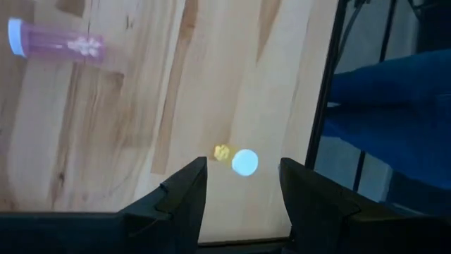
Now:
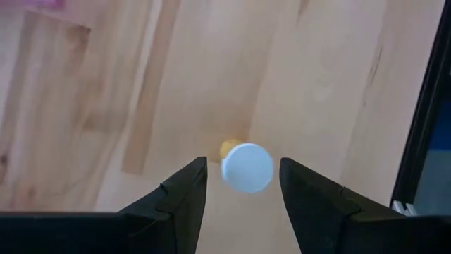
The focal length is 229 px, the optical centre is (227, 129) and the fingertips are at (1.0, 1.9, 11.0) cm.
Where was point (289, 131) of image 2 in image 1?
[253, 135]
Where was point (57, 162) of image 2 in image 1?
[103, 173]
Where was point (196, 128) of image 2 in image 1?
[199, 139]
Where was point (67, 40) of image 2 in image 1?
[106, 83]
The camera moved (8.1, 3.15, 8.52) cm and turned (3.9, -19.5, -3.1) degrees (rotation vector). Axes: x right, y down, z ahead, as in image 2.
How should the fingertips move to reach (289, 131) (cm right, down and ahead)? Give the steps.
Match in image 1: (253, 135)
Lens distortion: small
With the camera's turn undone = (253, 135) rotated by (-3.9, 19.5, 3.1) degrees = (338, 156)
Disparity in x = 338 - 289 = 49 px
Pixels from centre = 338 - 227 = 111 px
Depth = (focal length * move right - pixels from centre * move ahead) / disparity = (229 * 8.1 - 111 * 8.52) / 49 = (1854.9 - 945.72) / 49 = 909.18 / 49 = 18.6 cm
Right of the camera = (x - centre x) * depth / focal length = (289 - 227) * 18.6 / 229 = 5.0 cm
Down from the camera = (y - centre y) * depth / focal length = (131 - 129) * 18.6 / 229 = 0.2 cm
From the fingertips = (right, down, depth) - fingertips = (5.0, 0.2, 18.6) - (1.0, 1.9, 11.0) = (4.0, -1.7, 7.6) cm
Would the fingertips close on that exact spot? no
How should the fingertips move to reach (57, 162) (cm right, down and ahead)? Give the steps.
Match in image 1: (103, 173)
Lens distortion: small
With the camera's turn undone = (103, 173) rotated by (-3.9, 19.5, 3.1) degrees = (188, 179)
Disparity in x = 188 - 57 = 131 px
Pixels from centre = 188 - 227 = -39 px
Depth = (focal length * move right - pixels from centre * move ahead) / disparity = (229 * 8.1 - (-39) * 8.52) / 131 = (1854.9 - (-332.28)) / 131 = 2187.18 / 131 = 16.7 cm
Right of the camera: about -12.6 cm
Down from the camera: about 2.5 cm
From the fingertips = (right, down, depth) - fingertips = (-12.6, 2.5, 16.7) - (1.0, 1.9, 11.0) = (-13.6, 0.6, 5.7) cm
Would the fingertips close on that exact spot? no
